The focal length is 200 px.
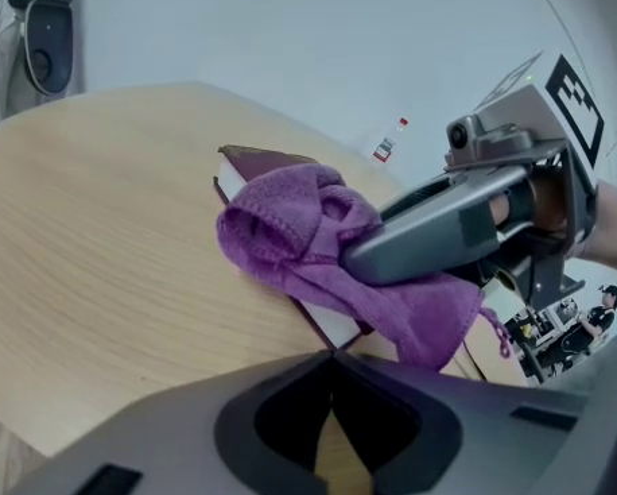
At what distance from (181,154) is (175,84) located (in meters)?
0.571

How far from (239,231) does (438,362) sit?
0.474 ft

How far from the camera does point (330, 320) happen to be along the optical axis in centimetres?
13.7

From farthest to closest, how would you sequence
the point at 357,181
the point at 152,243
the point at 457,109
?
the point at 457,109 → the point at 357,181 → the point at 152,243

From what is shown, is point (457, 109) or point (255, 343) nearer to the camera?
point (255, 343)

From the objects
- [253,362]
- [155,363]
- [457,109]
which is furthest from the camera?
[457,109]

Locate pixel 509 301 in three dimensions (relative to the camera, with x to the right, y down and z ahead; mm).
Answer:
(863, 234, 630)

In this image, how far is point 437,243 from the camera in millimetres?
100

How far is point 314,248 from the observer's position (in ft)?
0.369

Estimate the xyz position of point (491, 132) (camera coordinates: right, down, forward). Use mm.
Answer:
(135, -87, 107)

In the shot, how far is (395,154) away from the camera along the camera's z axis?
0.869 meters

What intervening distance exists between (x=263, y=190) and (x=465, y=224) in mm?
114

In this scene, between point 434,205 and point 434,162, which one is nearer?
point 434,205

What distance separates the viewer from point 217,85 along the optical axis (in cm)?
70.2

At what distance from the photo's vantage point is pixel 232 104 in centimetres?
55.6

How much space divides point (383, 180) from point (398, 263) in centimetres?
68.9

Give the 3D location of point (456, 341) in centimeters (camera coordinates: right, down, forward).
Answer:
(8.8, 5.7, 9.8)

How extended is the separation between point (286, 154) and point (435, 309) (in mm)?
245

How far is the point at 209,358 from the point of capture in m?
0.103

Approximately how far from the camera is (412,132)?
2.612ft

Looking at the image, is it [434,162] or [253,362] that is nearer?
[253,362]

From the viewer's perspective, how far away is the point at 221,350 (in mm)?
109

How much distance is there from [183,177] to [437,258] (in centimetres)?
25.0
